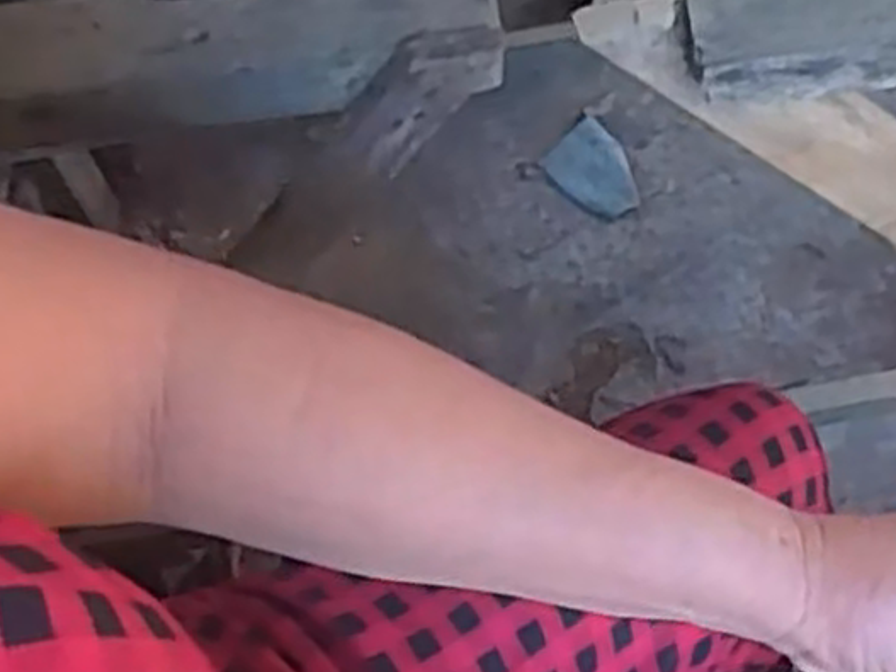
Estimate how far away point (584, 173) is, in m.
1.274
